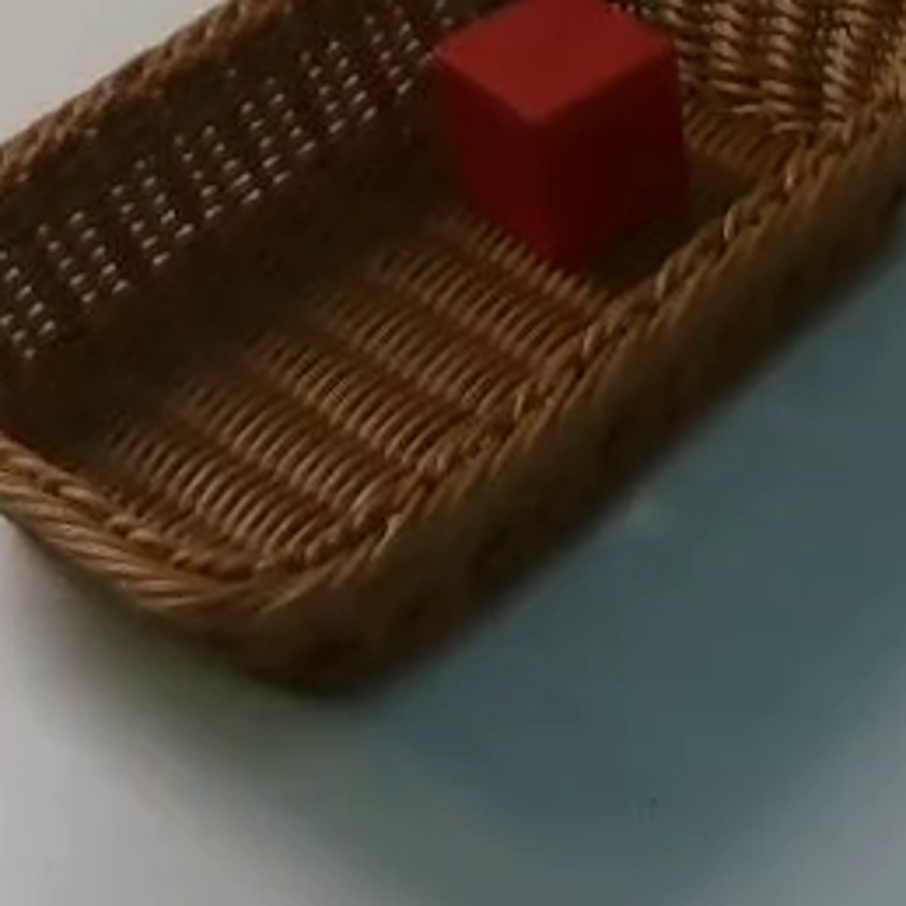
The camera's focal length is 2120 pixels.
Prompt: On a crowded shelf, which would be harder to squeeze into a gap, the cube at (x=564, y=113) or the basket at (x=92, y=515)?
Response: the basket

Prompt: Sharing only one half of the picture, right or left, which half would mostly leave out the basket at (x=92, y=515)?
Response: right

